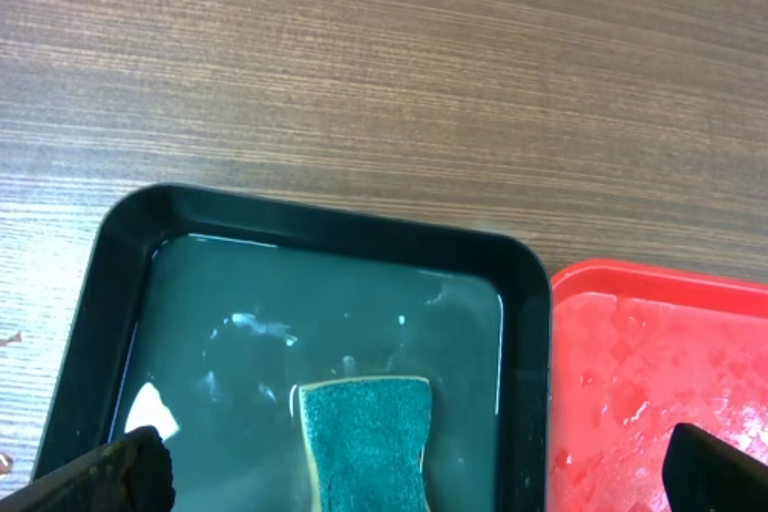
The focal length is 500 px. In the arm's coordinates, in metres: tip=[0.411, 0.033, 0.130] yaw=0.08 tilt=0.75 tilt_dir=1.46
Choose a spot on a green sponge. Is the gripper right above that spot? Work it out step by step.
Green sponge: pixel (367, 413)
Going straight down, the gripper lands at: (368, 435)
Error right in the picture ≈ 0.000 m
Error up in the picture ≈ 0.009 m
Picture right, in the arm's axes = (cos(yaw), sin(yaw)) = (cos(0.08), sin(0.08)) = (0.997, 0.080)
Picture up, in the arm's axes = (-sin(yaw), cos(yaw)) = (-0.080, 0.997)
Move = error right · picture right + error up · picture up = 0.000 · (0.997, 0.080) + 0.009 · (-0.080, 0.997) = (-0.001, 0.009) m
New position = tip + move = (0.411, 0.033) + (-0.001, 0.009) = (0.410, 0.042) m
Distance to move = √((-0.001)² + 0.009²) = 0.009 m
Lined up (within 0.02 m)? 0.009 < 0.02, so yes
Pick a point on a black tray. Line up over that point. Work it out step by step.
Black tray: pixel (166, 212)
Going straight down, the gripper lands at: (368, 435)
Error right in the picture ≈ -0.089 m
Error up in the picture ≈ 0.091 m
Picture right, in the arm's axes = (cos(yaw), sin(yaw)) = (cos(0.08), sin(0.08)) = (0.997, 0.080)
Picture up, in the arm's axes = (-sin(yaw), cos(yaw)) = (-0.080, 0.997)
Move = error right · picture right + error up · picture up = -0.089 · (0.997, 0.080) + 0.091 · (-0.080, 0.997) = (-0.096, 0.084) m
New position = tip + move = (0.411, 0.033) + (-0.096, 0.084) = (0.315, 0.117) m
Distance to move = √((-0.096)² + 0.084²) = 0.128 m
Lined up already (within 0.02 m)? 0.128 ≥ 0.02, so no
